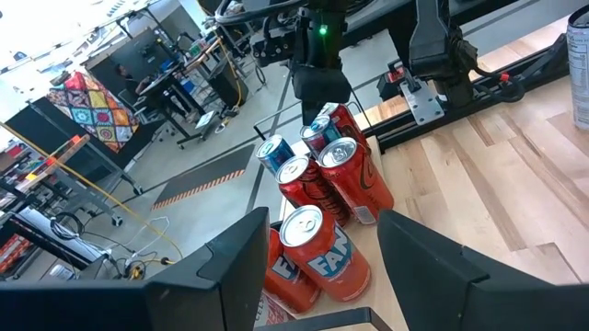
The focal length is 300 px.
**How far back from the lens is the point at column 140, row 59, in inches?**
151.0 in.

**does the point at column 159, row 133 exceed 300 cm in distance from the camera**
Yes.

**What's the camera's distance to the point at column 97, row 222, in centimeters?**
414.7 cm.

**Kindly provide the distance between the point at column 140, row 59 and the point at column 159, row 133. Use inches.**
84.1 in.

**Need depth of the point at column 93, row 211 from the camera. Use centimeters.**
423.2 cm.

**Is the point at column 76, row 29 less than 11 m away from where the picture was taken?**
Yes.

